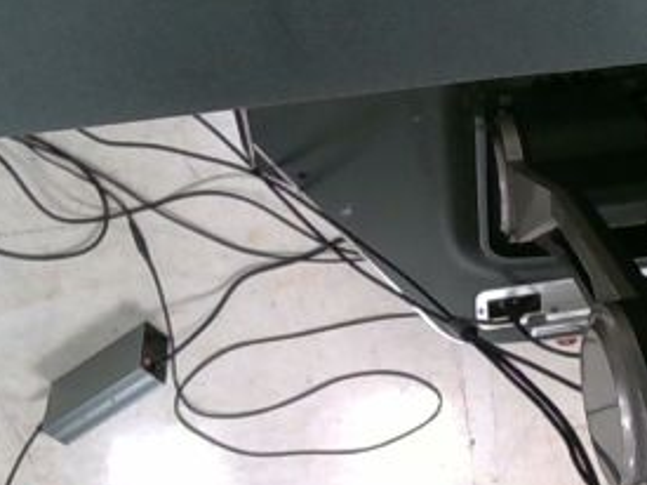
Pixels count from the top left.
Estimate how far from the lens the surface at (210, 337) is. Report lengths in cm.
111.5 centimeters
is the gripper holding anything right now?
nothing that can be seen
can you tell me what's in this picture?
a grey box-shaped power supply and a tangle of dark cables lie on a pale floor beside some dark grey equipment.
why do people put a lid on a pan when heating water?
it keeps the heat in so the water boils faster.
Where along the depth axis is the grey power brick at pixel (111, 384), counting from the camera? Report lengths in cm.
111.0 centimeters
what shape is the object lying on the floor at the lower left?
a rectangular box
